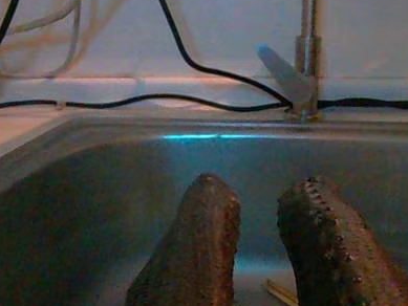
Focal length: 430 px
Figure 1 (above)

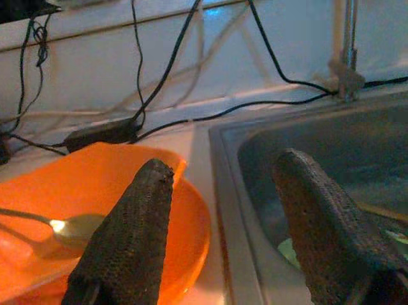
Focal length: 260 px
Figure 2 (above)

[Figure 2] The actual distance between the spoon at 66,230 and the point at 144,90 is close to 325 mm.
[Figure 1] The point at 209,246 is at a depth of 71 mm.
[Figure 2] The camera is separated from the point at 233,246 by 208 mm.
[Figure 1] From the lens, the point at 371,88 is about 480 mm away.
